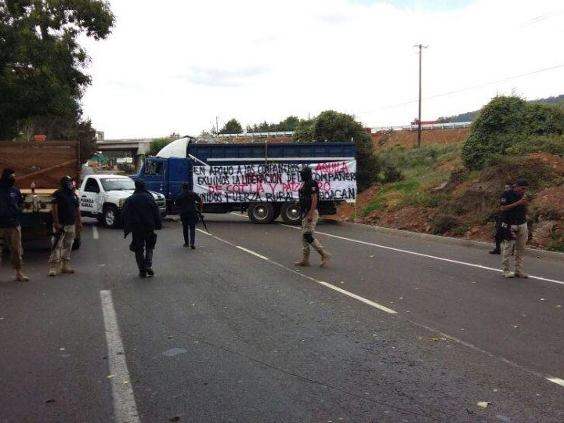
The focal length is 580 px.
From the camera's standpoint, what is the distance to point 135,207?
33.3 ft

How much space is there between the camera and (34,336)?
620cm

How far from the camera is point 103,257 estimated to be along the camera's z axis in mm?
12563

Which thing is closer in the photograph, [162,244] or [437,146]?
[162,244]

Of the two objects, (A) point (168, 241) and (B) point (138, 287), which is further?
(A) point (168, 241)

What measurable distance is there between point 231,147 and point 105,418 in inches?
781

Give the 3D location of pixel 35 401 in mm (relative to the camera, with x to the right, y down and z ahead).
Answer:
(-1905, 1470, 4402)

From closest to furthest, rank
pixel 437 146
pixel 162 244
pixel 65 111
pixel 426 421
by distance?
pixel 426 421, pixel 162 244, pixel 65 111, pixel 437 146

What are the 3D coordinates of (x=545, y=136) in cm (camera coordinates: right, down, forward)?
(979, -278, 2231)

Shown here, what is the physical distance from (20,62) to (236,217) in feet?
38.5

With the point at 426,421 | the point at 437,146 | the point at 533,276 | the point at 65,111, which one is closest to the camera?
the point at 426,421

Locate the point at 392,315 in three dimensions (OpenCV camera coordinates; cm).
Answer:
(139, 131, 746)

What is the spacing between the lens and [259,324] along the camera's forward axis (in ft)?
22.4

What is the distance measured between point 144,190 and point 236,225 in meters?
11.6

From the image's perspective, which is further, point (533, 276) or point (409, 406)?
point (533, 276)

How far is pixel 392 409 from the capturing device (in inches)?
174

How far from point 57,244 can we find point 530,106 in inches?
802

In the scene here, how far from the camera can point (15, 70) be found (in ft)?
61.2

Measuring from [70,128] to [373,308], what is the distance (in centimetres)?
5279

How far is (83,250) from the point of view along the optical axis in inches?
544

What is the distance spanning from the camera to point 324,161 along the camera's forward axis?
76.5ft

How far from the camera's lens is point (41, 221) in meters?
12.3

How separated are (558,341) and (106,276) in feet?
23.2
